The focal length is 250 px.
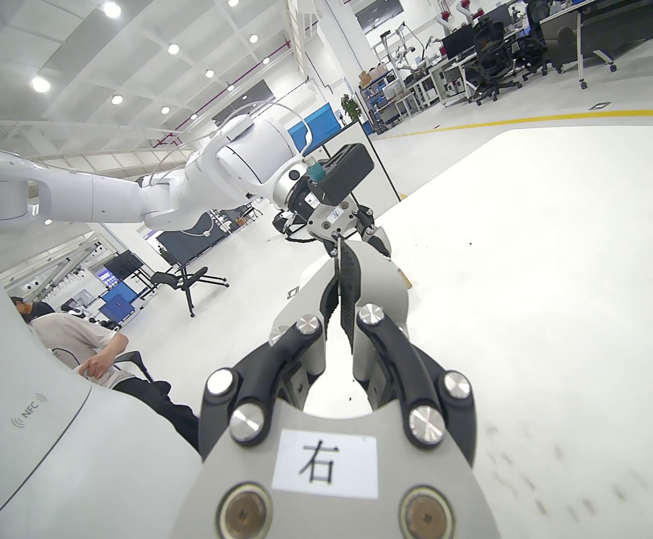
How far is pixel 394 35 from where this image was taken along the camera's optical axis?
555.7cm

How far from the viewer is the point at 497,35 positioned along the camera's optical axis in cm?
370.5

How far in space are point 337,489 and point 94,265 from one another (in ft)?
23.89

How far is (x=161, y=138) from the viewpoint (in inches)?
242.42

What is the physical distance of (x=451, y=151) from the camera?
307.9cm

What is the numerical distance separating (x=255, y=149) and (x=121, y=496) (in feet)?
1.46

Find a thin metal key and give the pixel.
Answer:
(338,259)

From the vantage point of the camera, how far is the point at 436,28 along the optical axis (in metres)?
5.25

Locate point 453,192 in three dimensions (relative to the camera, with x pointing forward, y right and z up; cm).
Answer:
(46.1, 24.0, 13.5)

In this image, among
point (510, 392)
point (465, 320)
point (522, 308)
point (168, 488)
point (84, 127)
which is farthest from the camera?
point (84, 127)

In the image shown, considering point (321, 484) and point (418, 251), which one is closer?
point (321, 484)

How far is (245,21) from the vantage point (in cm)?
436.9

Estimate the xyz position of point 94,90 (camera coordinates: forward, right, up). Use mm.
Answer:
(3599, -3959, 2907)

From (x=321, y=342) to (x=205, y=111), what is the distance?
805.3cm

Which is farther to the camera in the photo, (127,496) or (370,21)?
(370,21)

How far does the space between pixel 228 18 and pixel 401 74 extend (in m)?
4.06

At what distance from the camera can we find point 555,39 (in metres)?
2.73

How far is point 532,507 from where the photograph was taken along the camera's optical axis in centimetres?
12.2
